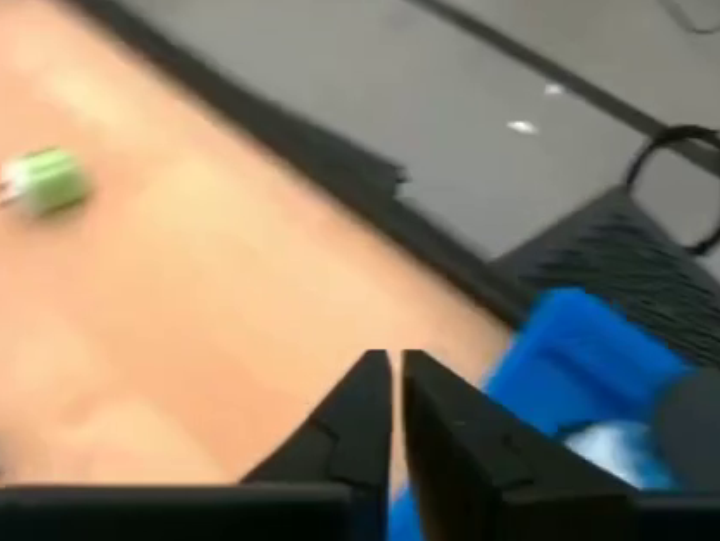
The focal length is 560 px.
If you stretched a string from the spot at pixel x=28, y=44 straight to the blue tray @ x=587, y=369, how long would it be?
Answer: Best guess: 43.9 cm.
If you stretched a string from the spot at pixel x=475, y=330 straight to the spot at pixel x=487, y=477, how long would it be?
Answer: Best guess: 26.6 cm.
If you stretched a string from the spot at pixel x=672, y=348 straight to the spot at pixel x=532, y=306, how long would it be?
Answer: Best guess: 40.6 cm.
